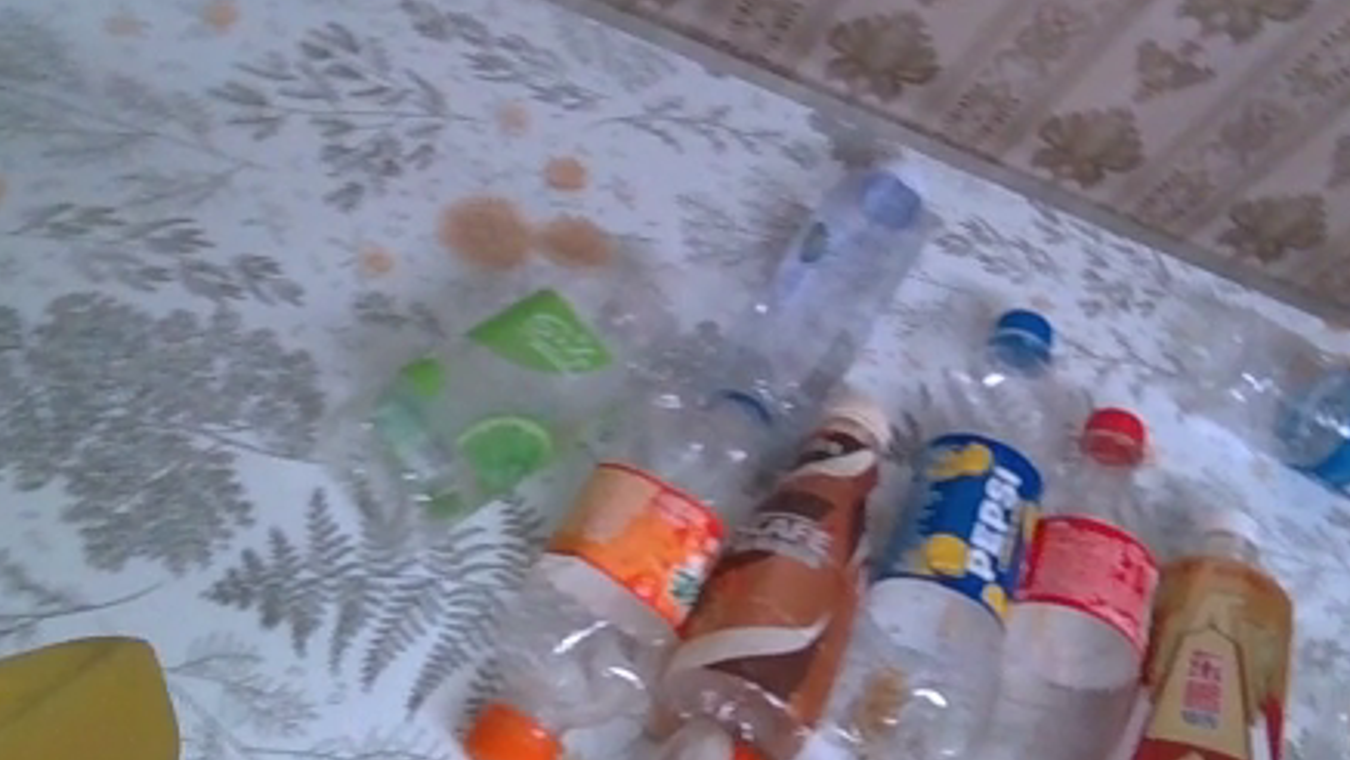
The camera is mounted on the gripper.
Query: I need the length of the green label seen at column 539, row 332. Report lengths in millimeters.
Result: 45
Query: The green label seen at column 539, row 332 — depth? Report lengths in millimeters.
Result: 454
